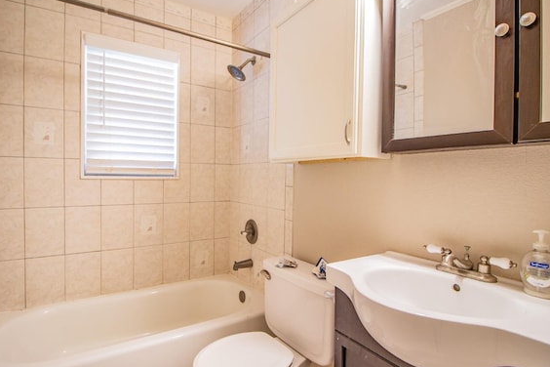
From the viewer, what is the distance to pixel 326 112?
3.89 ft

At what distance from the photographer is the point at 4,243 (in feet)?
5.19

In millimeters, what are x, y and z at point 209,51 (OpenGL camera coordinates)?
(-526, 1044, -2277)

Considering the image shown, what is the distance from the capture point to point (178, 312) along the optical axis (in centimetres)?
204

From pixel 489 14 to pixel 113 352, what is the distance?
1861mm

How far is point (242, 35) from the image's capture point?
228cm

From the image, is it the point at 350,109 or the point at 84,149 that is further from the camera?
the point at 84,149

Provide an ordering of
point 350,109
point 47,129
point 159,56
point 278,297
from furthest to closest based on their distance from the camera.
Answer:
point 159,56 → point 47,129 → point 278,297 → point 350,109

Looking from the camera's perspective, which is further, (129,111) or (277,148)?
(129,111)

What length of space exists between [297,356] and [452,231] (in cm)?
85

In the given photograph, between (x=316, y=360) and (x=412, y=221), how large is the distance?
713 mm

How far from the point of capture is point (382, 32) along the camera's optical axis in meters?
1.09

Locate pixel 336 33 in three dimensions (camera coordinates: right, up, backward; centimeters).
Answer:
(24, 58, -115)

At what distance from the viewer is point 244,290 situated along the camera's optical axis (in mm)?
1986

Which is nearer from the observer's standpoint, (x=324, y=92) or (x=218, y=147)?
(x=324, y=92)

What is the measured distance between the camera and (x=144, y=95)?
205 cm

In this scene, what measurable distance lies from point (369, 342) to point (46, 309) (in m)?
1.85

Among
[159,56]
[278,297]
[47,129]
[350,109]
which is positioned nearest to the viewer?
[350,109]

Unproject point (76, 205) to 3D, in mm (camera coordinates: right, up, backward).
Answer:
(-1288, -143, -1784)

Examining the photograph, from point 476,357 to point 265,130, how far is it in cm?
163

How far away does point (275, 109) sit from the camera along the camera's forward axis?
4.82ft

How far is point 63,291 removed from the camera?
1742mm

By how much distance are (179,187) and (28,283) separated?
1088 millimetres
